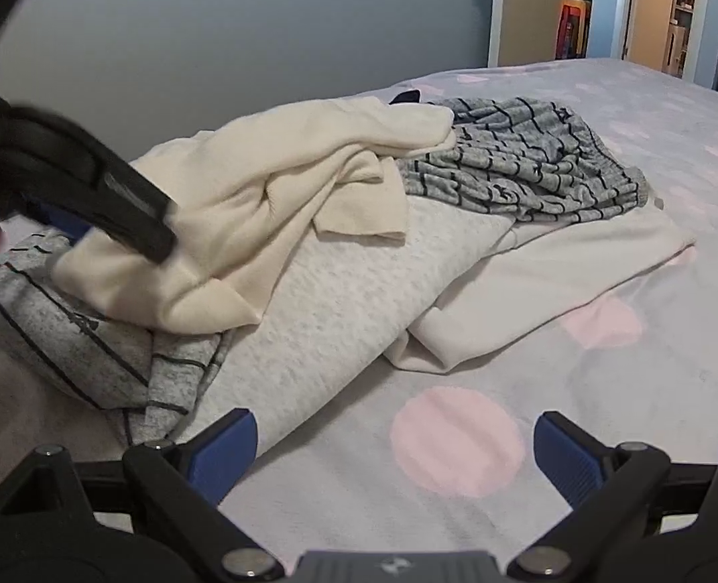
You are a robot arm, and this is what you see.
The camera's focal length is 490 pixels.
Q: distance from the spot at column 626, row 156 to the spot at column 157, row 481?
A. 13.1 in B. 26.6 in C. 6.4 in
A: B.
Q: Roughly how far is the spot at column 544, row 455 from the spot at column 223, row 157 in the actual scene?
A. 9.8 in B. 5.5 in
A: A.
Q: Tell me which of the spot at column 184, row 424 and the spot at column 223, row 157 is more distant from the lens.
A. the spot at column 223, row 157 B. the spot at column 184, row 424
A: A.
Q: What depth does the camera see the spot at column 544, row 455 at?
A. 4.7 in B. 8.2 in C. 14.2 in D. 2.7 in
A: A.
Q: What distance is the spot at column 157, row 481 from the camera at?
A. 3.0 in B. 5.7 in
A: A.
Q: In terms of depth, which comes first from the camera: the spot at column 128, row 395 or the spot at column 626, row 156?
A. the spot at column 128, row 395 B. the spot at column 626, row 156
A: A.
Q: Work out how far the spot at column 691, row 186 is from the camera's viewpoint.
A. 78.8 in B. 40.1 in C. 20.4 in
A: C.
